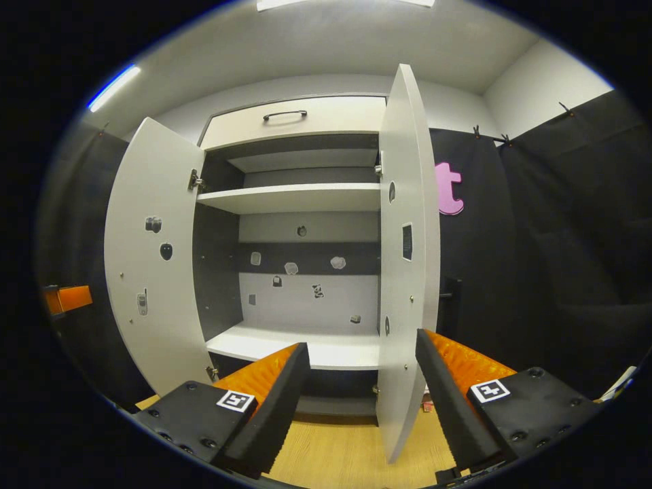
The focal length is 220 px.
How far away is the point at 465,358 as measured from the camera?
0.081 m

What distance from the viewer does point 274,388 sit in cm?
8.0

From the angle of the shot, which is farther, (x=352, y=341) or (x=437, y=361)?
(x=352, y=341)

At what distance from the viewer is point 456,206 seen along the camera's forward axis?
0.601 meters

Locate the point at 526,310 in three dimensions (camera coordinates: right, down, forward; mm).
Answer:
(678, 260, 472)

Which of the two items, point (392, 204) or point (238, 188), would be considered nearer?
point (392, 204)

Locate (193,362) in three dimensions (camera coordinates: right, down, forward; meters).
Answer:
(-0.268, 0.250, 0.304)

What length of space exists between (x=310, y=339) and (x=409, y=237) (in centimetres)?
39.7

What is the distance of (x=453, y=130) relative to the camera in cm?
62.5

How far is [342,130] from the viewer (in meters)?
0.317

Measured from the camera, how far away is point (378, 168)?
12.10 inches

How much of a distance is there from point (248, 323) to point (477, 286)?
0.707m

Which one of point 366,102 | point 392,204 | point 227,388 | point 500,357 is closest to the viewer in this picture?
point 227,388

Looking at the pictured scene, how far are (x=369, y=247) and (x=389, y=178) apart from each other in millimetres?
305

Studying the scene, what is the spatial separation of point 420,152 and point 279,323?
0.552 m

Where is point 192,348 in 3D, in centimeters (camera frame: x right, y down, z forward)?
(-26.6, 21.9, 31.4)

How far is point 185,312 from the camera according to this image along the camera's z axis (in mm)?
320

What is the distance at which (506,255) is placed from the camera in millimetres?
551

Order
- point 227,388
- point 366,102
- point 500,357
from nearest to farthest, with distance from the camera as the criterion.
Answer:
point 227,388, point 366,102, point 500,357

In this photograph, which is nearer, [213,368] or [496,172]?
[213,368]

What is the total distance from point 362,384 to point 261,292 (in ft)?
1.234

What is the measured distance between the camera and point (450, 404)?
52 millimetres

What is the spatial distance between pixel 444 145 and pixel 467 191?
0.216 m
